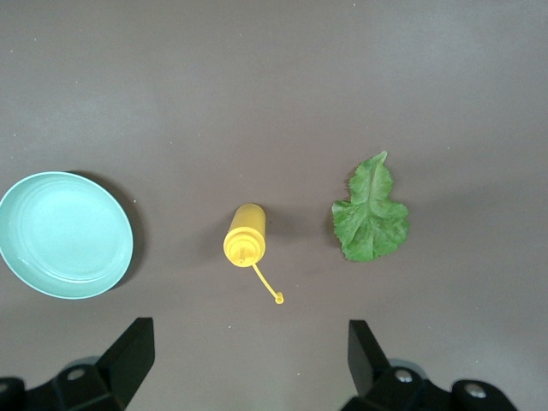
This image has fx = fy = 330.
Operator: the green lettuce leaf, width
Robot: Approximately 92mm.
Operator: how big is the green lettuce leaf lengthwise
Robot: Approximately 142mm.
Operator: Need the closer of the yellow squeeze bottle and the green lettuce leaf to the camera.
Robot: The yellow squeeze bottle.
Operator: Estimate the real-world distance between the mint-green plate at (64,234) and the green lettuce leaf at (371,214).
Robot: Approximately 469mm.
